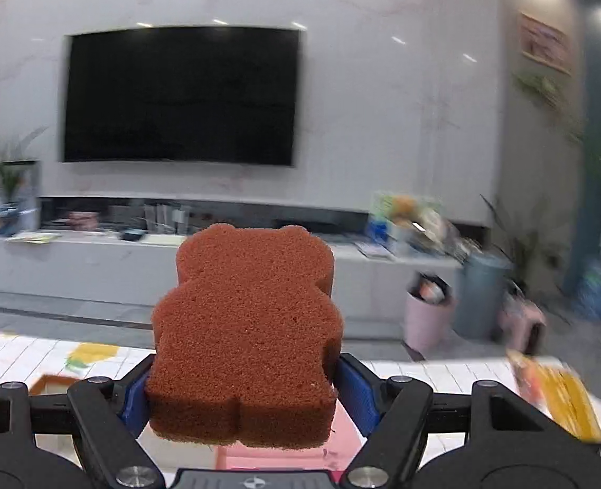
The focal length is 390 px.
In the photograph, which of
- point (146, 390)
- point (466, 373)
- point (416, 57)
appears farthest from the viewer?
point (416, 57)

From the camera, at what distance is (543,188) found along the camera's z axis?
2.06 metres

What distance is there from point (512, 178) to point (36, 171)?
264.6 cm

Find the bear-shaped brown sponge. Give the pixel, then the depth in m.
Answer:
(246, 338), 0.119 m

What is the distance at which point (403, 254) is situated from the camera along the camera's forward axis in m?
1.88

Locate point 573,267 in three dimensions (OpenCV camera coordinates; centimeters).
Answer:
(185.2, 11.7, 218.8)

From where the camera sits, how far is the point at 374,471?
61 millimetres

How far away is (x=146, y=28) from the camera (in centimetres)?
159.3

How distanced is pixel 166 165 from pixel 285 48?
807 mm

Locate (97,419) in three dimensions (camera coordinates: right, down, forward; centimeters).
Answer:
(-4.3, 3.8, 7.1)

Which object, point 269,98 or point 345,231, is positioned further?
point 345,231

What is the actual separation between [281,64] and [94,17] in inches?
40.78

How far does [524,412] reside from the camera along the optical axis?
0.08 metres

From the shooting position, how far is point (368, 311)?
182.8 centimetres

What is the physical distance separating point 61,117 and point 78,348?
5.192 ft

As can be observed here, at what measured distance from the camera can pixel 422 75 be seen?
1863 millimetres

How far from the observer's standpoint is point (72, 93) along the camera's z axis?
1.61 m
